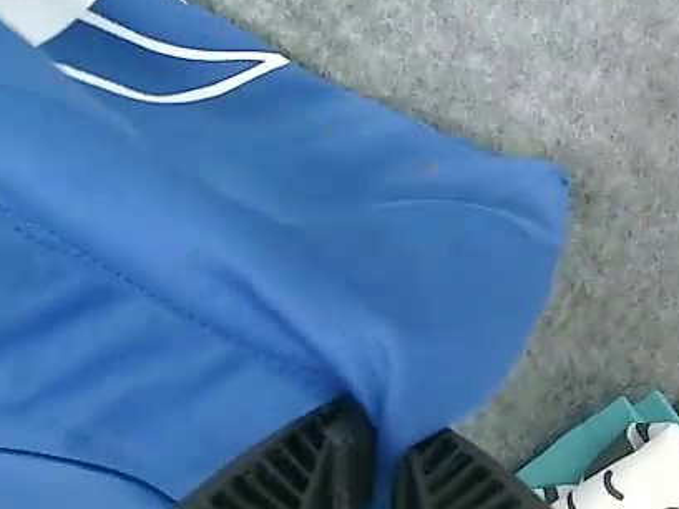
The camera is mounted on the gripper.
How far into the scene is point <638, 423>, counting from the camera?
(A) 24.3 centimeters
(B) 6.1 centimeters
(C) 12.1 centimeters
A
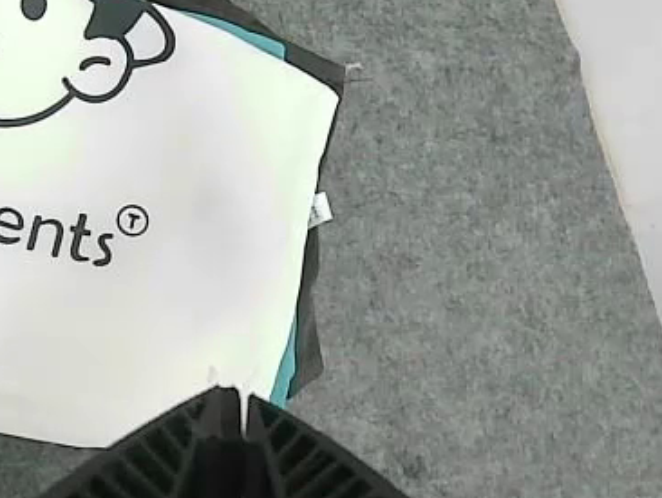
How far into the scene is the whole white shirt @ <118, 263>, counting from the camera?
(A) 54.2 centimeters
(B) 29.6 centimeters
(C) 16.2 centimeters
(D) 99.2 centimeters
B
